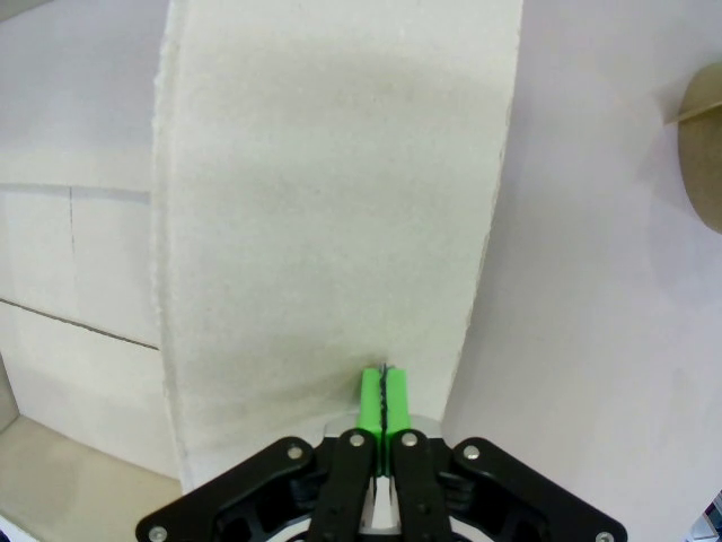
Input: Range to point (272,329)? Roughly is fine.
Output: 5 in
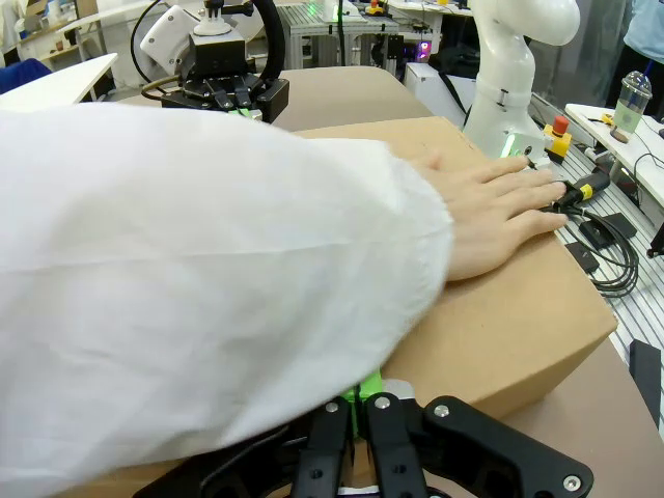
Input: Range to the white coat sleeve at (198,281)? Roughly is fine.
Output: 3 in
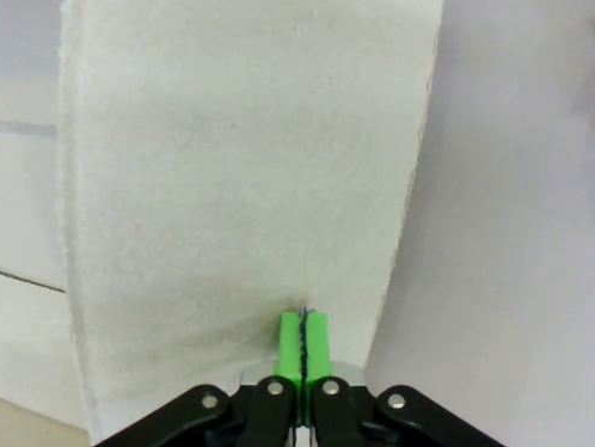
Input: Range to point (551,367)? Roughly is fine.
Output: 9 in
